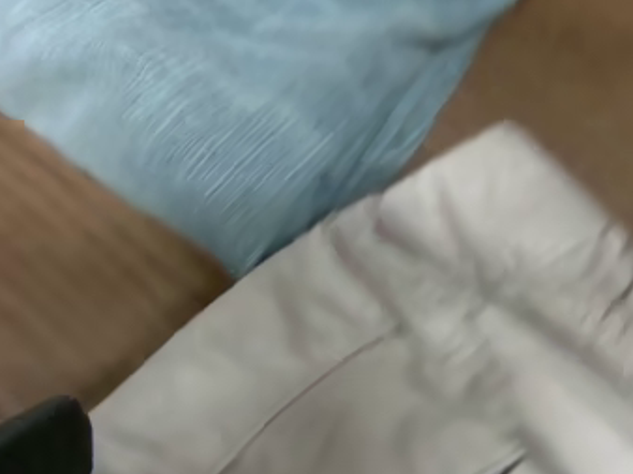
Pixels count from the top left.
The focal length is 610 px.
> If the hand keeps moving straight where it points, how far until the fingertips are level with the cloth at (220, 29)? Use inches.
6
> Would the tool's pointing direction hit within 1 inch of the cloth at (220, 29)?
No
